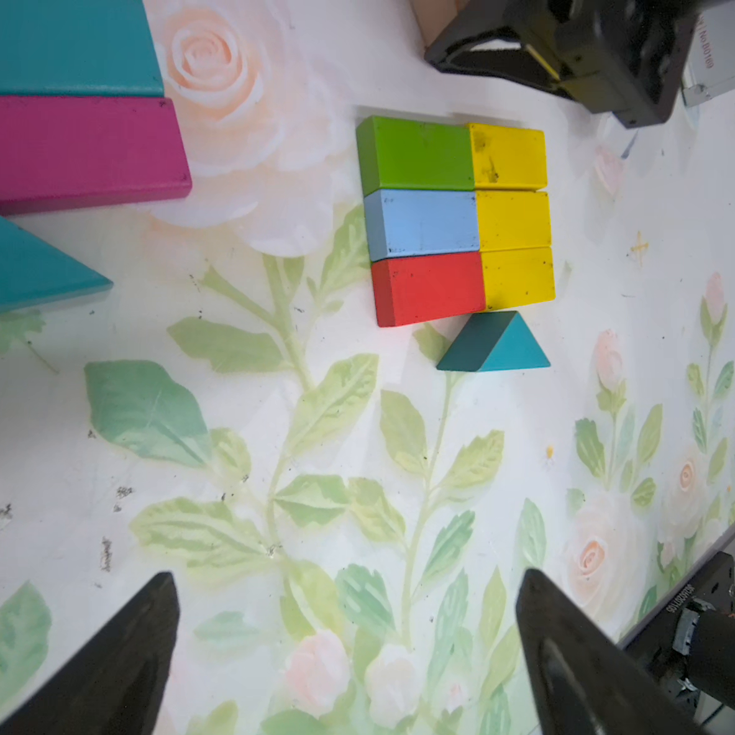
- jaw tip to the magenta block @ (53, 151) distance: 14.9 centimeters
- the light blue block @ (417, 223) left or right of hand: right
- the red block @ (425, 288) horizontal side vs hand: right
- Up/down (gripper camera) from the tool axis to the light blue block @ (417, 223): up
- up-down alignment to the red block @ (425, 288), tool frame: 2.5 centimeters up
